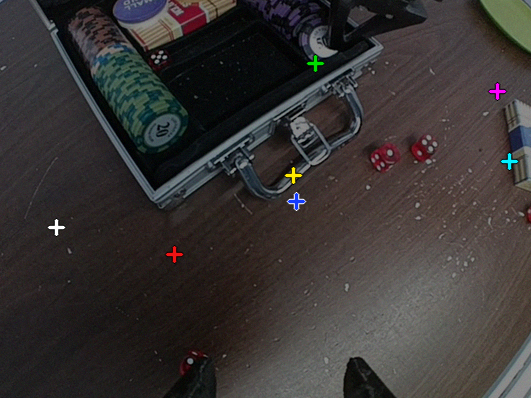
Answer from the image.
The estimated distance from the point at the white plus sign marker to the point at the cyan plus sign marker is 16 in.
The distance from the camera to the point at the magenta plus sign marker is 10 in.
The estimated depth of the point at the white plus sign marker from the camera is 8 in.
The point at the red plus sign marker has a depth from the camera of 8 in.
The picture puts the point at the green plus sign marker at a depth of 9 in.
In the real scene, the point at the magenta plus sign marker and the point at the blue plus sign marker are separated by 10 in, point to point.
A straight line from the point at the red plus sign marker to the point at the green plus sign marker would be 7 in long.
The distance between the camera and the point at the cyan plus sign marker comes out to 9 in.
